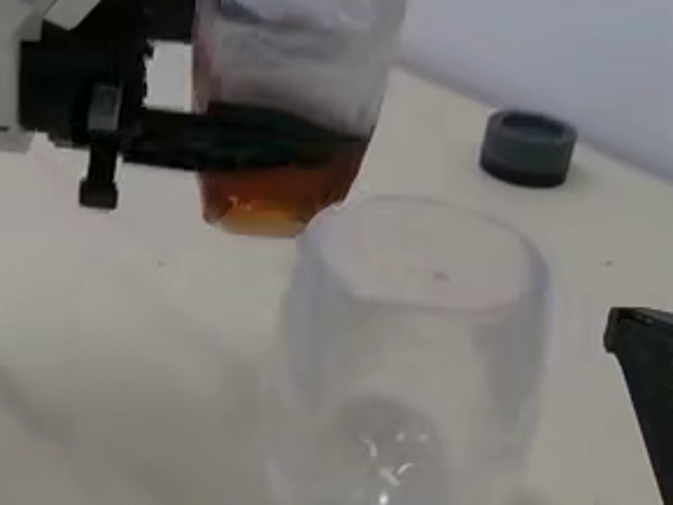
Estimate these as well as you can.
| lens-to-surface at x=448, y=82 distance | 796 millimeters. |
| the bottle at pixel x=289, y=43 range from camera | 259 millimeters. |
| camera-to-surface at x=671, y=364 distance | 98 millimeters. |
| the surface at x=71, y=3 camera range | 244 millimeters. |
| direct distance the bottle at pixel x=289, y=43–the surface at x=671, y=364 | 182 millimeters. |
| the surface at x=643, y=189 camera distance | 676 millimeters. |
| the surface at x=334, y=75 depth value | 268 millimeters. |
